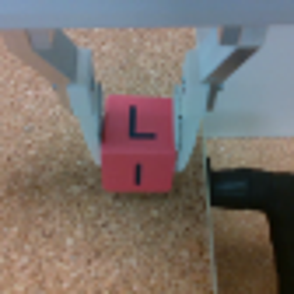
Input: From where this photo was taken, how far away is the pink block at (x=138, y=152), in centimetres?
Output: 17.5 cm
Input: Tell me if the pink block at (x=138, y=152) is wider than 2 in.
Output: nope
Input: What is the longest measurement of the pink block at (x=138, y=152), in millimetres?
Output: 48 mm
